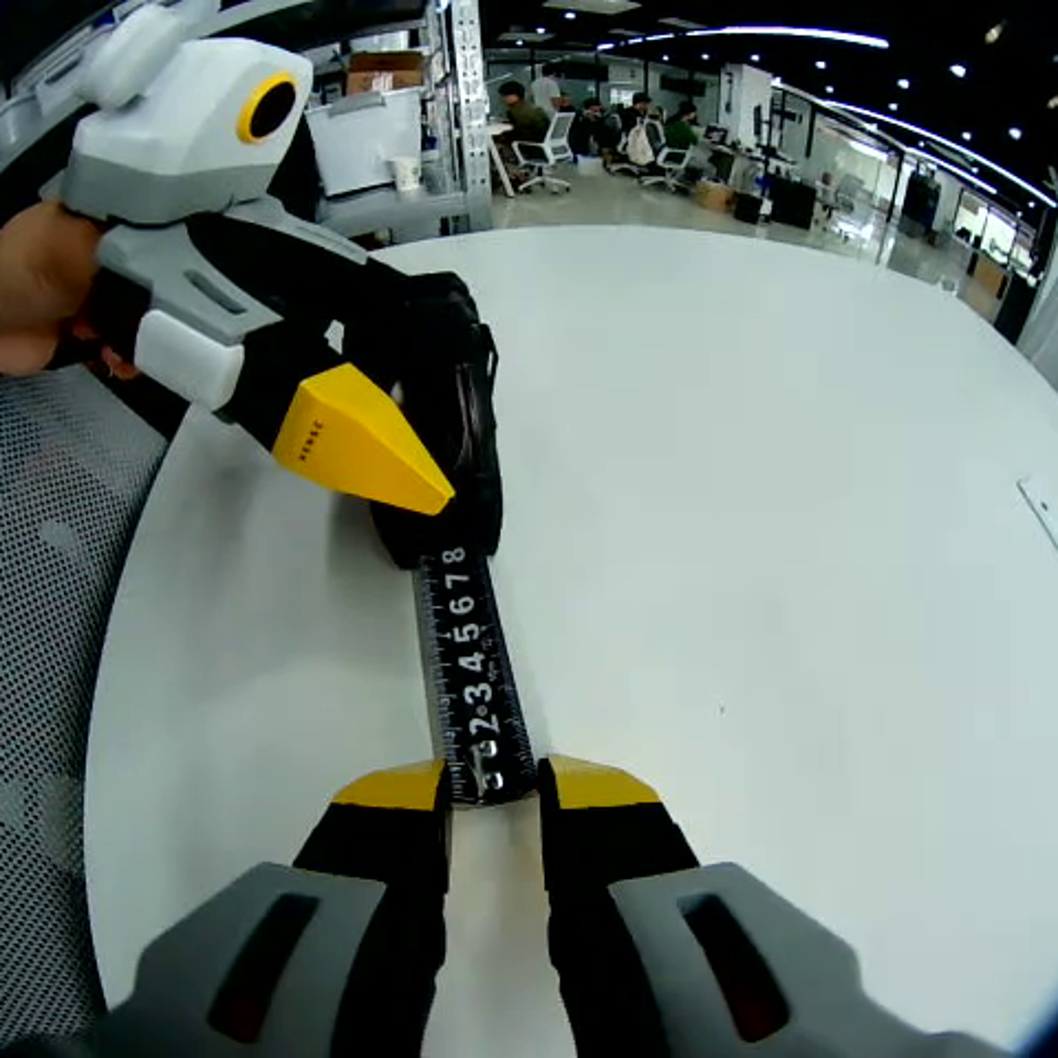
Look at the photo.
Along the camera's viewing axis, the tape measure at (488, 750) is 11 cm out.
